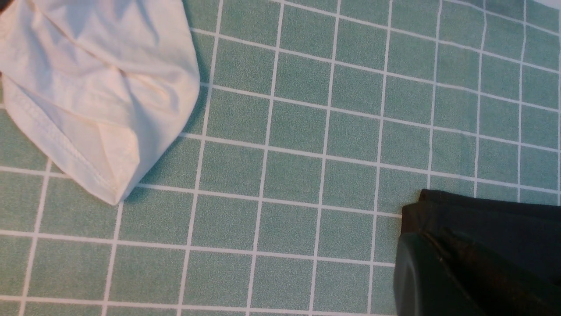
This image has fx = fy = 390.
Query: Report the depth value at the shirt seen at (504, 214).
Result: About 0.362 metres from the camera.
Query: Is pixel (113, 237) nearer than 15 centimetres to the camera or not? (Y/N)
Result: N
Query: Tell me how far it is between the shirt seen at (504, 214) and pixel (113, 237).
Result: Close to 0.331 metres.
